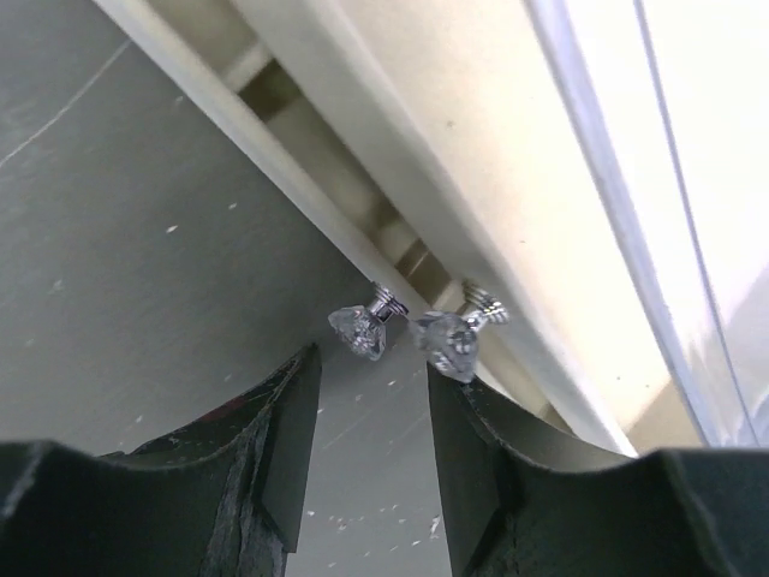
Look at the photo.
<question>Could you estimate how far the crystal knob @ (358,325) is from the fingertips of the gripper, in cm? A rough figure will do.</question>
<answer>Approximately 2 centimetres.</answer>
